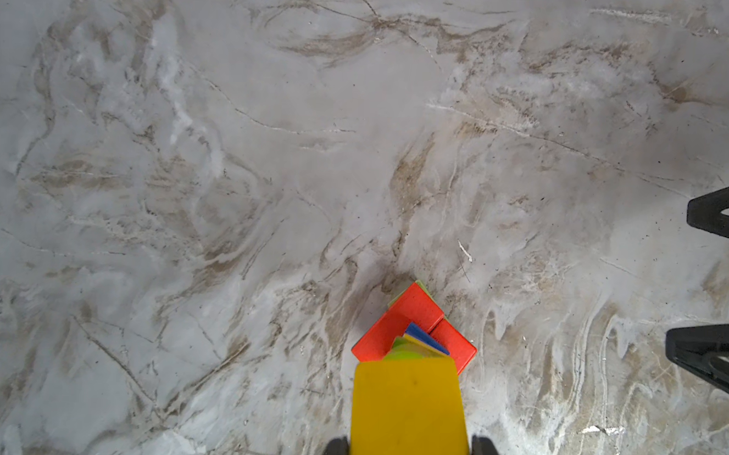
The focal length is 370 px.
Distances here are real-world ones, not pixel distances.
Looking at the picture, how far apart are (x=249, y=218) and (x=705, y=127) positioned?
1.237 feet

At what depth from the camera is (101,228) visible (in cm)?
33.1

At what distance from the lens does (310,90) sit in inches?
12.83

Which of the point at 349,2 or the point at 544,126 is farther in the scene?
the point at 349,2

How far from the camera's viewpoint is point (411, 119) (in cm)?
30.9

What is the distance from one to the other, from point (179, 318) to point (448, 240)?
218 millimetres

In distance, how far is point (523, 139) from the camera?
0.292 meters

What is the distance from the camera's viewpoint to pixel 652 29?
291mm

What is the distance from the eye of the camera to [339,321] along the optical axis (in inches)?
11.41

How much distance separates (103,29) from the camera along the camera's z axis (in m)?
0.362

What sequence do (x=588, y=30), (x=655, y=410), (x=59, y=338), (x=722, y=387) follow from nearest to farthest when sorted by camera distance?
1. (x=722, y=387)
2. (x=655, y=410)
3. (x=588, y=30)
4. (x=59, y=338)

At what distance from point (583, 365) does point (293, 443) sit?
0.227 meters

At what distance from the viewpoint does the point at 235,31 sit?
1.131 feet

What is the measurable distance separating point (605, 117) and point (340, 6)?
0.787ft

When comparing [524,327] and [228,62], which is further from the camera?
[228,62]

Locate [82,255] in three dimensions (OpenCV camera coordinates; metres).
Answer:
(-0.220, 0.022, 0.329)

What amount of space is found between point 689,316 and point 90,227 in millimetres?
478

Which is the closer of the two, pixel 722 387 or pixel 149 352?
pixel 722 387

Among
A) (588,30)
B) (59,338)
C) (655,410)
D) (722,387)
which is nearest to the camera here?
(722,387)

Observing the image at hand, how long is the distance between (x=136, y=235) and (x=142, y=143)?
2.82 inches

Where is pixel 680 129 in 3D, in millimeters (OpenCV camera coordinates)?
(259, -75, 274)

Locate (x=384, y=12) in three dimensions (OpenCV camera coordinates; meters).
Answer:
(0.020, -0.170, 0.329)

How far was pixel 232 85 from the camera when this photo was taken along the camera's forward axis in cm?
33.7
